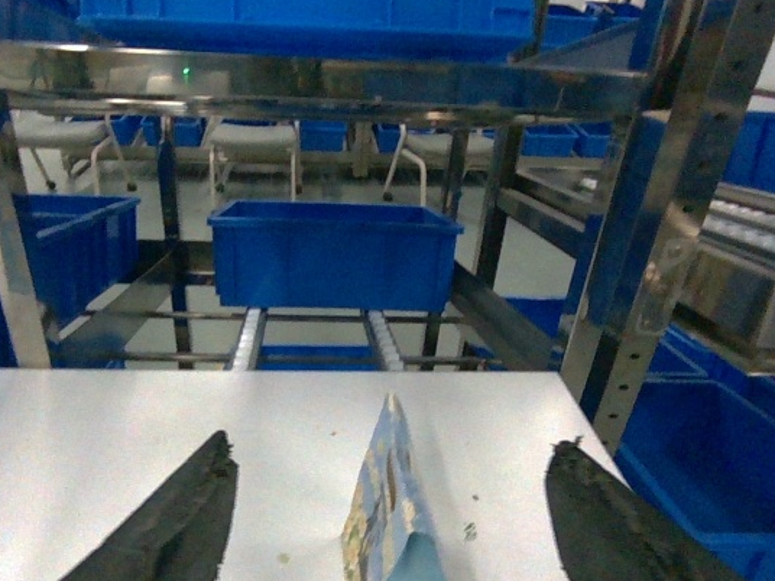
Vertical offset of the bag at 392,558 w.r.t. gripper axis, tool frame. 8.2 inches down.
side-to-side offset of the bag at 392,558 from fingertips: 0.7 inches right.
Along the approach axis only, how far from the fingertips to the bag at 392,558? 5.4 inches.
